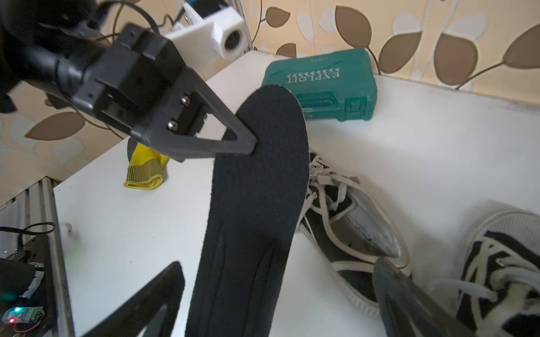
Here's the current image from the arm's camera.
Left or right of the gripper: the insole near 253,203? left
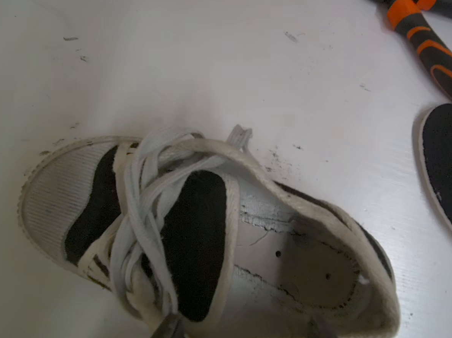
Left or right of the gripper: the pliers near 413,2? right
